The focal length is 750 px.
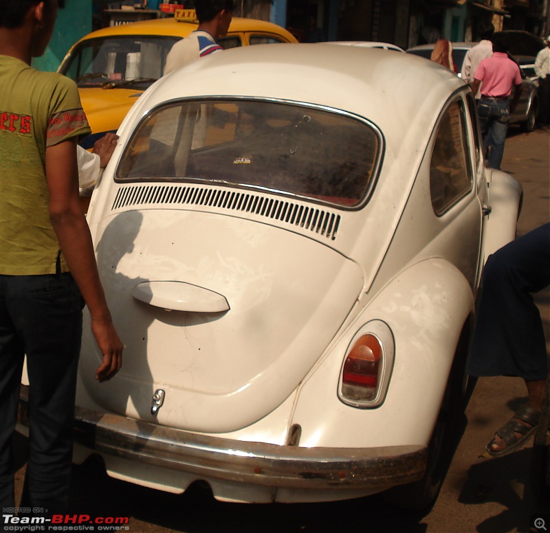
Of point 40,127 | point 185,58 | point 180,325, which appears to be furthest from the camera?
point 185,58

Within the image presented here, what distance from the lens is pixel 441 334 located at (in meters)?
3.01

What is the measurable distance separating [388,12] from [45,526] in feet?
75.1

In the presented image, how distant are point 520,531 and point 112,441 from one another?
5.54 ft

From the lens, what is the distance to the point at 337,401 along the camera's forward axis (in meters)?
2.79

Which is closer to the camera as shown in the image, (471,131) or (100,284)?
(100,284)

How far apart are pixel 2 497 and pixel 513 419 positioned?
77.0 inches

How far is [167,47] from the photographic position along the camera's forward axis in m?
7.00

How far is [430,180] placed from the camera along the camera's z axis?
11.9 ft

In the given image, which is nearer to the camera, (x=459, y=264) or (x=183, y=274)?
(x=183, y=274)

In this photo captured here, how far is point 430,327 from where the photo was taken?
3010mm

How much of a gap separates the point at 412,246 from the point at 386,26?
21.5 m

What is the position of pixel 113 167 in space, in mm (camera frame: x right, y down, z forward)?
(-831, -510, 3857)

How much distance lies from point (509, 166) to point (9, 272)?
10357 mm

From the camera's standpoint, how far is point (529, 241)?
291 cm

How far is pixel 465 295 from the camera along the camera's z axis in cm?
330

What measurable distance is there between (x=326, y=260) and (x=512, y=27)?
34.7m

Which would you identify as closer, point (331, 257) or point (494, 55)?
point (331, 257)

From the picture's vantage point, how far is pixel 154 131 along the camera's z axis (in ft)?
12.9

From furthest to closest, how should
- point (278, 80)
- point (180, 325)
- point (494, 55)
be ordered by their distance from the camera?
point (494, 55) > point (278, 80) > point (180, 325)

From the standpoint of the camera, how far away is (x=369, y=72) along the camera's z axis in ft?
12.6

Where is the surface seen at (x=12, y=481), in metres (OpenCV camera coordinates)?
(-0.91, 0.74, 2.61)

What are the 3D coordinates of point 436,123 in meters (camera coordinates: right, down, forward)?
(0.81, -0.71, 3.74)
